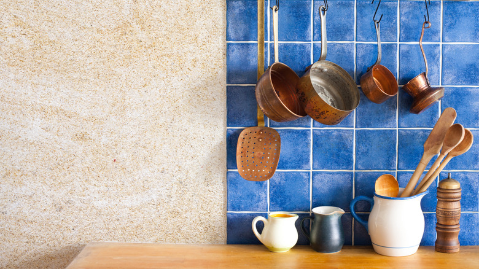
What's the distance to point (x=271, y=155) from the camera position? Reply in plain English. That's 97.5 cm.
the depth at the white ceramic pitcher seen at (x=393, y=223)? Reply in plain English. 90.0 cm, roughly.
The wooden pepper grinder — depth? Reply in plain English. 92.3 cm or so.
